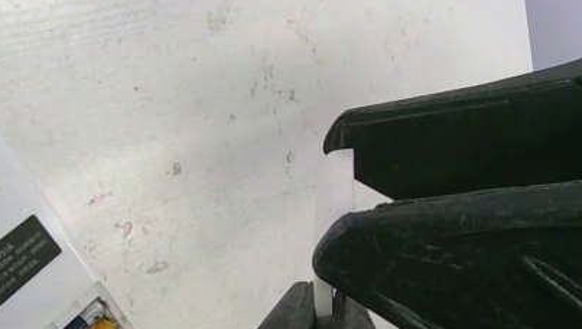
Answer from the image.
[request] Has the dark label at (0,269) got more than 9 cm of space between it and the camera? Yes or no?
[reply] yes
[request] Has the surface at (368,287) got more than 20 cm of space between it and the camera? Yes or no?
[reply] no
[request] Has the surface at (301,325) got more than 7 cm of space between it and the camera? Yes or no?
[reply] yes
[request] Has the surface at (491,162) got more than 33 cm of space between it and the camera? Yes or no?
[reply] no
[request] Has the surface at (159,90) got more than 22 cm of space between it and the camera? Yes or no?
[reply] yes
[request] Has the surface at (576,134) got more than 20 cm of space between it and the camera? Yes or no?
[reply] no
